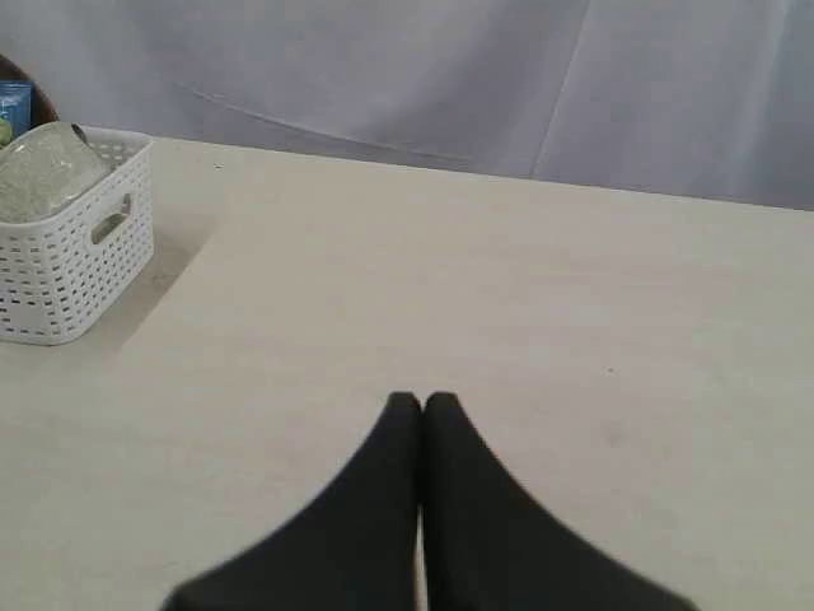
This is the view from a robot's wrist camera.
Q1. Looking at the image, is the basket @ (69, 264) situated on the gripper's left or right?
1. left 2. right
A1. 1.

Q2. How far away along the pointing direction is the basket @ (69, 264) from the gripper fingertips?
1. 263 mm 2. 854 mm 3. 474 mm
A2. 1.

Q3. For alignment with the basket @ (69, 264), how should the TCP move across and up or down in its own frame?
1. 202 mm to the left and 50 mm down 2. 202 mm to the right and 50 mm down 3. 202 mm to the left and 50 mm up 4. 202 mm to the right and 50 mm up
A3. 1.

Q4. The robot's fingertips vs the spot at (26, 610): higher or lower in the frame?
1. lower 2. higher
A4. 2.

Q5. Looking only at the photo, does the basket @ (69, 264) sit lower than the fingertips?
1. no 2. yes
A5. 1.

